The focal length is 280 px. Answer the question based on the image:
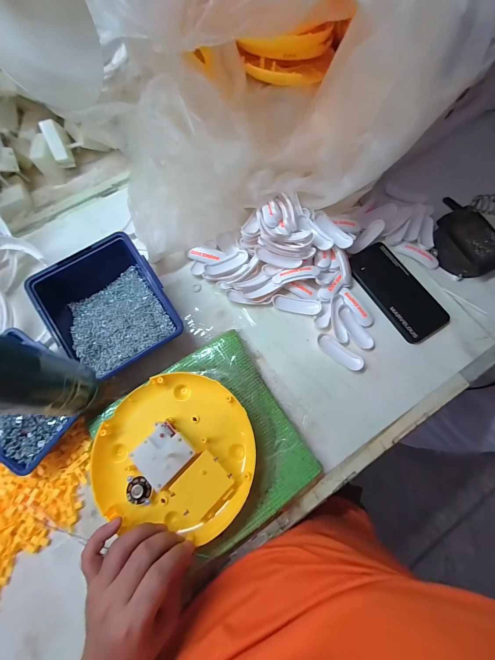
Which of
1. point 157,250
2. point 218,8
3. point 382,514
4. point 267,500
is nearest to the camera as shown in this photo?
point 218,8

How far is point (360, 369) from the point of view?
384 mm

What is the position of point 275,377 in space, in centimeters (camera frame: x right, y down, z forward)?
(4.0, 6.6, 39.0)

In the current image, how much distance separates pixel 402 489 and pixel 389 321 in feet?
2.88

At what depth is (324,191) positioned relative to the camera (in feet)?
1.25

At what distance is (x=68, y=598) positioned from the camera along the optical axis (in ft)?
1.01

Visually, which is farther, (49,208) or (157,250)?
(49,208)

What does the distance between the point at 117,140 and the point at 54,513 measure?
0.55 m

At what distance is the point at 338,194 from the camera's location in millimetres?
363

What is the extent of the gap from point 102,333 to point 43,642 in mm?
336

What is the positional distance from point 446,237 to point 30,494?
0.68 m

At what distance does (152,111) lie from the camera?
34.3 centimetres

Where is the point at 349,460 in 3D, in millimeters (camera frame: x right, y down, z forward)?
(132, 167, 357)

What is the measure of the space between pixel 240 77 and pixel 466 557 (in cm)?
149.0

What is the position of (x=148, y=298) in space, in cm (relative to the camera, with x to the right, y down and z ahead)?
(-13.6, -4.3, 38.2)

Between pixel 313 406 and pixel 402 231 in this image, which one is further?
pixel 402 231

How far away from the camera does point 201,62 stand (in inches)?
19.76

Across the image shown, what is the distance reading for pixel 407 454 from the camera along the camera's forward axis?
1.00m

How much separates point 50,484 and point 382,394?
17.31 inches

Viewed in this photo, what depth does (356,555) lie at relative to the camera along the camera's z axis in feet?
0.95

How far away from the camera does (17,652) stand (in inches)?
11.73

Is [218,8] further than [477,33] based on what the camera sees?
Yes

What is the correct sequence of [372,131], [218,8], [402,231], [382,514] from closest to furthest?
1. [218,8]
2. [372,131]
3. [402,231]
4. [382,514]
